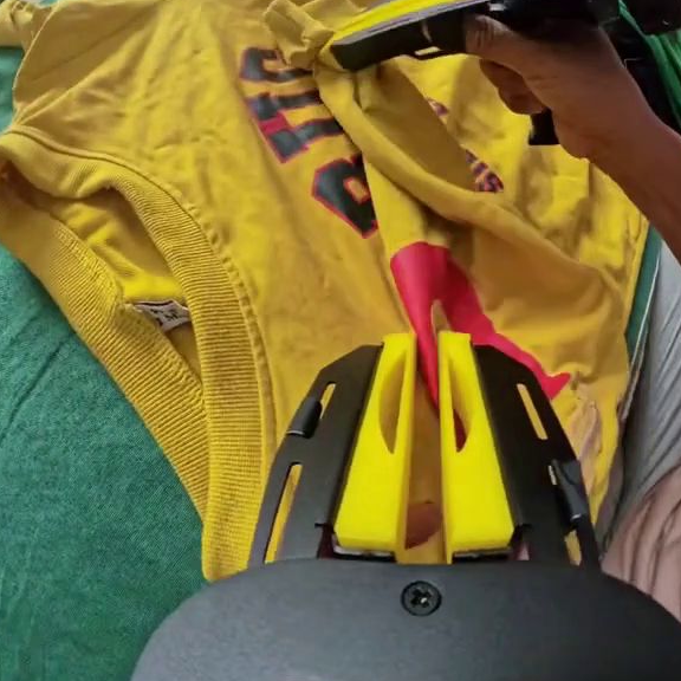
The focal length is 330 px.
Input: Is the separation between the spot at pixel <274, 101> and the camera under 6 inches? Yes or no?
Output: no
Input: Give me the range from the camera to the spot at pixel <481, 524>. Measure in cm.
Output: 6.0 centimeters
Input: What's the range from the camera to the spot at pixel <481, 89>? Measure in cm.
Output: 25.5 centimeters
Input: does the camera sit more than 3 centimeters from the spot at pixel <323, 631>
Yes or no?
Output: yes
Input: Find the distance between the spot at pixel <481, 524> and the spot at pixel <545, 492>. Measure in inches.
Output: 0.7 inches
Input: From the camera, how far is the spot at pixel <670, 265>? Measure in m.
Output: 0.286 meters
